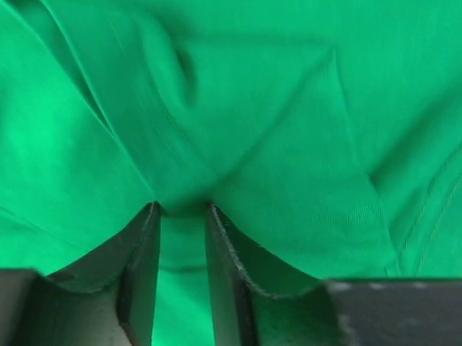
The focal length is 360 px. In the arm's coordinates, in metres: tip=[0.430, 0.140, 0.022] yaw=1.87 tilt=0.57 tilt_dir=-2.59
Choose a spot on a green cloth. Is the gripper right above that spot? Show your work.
Green cloth: pixel (73, 87)
Where the gripper would land: (182, 207)
Error right in the image ~ -0.045 m
Error up in the image ~ 0.051 m
Image right, in the arm's axes = (cos(yaw), sin(yaw)) = (cos(1.87), sin(1.87)) = (-0.295, 0.956)
Image up, in the arm's axes = (-sin(yaw), cos(yaw)) = (-0.956, -0.295)
Move = error right * image right + error up * image up = -0.045 * (-0.295, 0.956) + 0.051 * (-0.956, -0.295) = (-0.035, -0.058) m
Target = tip + move = (0.430, 0.140) + (-0.035, -0.058) = (0.395, 0.082) m
Length of the move = sqrt((-0.035)**2 + (-0.058)**2) = 0.068 m
Lined up (within 0.02 m)? 0.068 >= 0.02, so no
